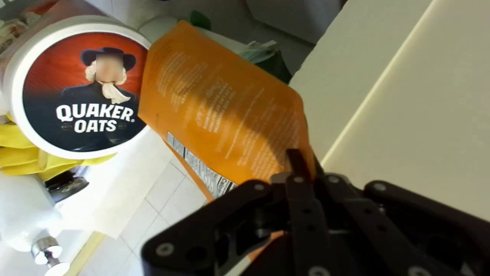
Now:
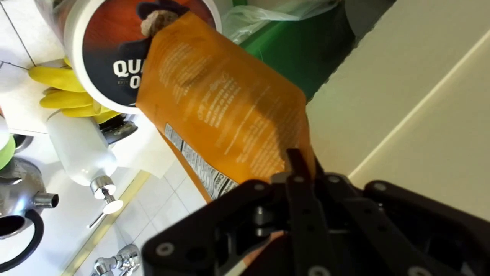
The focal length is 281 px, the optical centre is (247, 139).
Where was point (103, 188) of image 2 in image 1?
[46, 250]
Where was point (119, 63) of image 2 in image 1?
[63, 108]
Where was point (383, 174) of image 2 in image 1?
hidden
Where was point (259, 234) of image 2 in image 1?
moved
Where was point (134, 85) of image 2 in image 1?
[79, 129]
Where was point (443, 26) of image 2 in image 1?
[355, 62]
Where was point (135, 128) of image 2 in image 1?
[86, 183]
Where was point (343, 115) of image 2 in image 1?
hidden
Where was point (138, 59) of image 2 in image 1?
[83, 104]
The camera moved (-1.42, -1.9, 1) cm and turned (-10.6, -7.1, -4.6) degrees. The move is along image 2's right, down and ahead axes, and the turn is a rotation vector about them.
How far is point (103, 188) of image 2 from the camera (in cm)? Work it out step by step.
Match in image 1: (46, 250)
Lens distortion: small
Corrected for the turn = (46, 250) rotated by (10.6, 7.1, 4.6) degrees = (97, 175)
Shift in y = 175 − 188 = -13 px
Pixels from centre = 175 − 139 = 36 px
Depth = (focal length × move down − pixels from centre × move ahead) / shift = (281 × (-1.9) − 36 × 1) / (-13) = (-533.9 − 36) / (-13) = -569.9 / (-13) = 43.8 cm
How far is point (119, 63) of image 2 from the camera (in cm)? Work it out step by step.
Match in image 1: (63, 108)
Lens distortion: small
Corrected for the turn = (63, 108) rotated by (10.6, 7.1, 4.6) degrees = (108, 45)
Shift in y = 45 − 63 = -18 px
Pixels from centre = 45 − 139 = -94 px
Depth = (focal length × move down − pixels from centre × move ahead) / shift = (281 × (-1.9) − (-94) × 1) / (-18) = (-533.9 − (-94)) / (-18) = -439.9 / (-18) = 24.4 cm
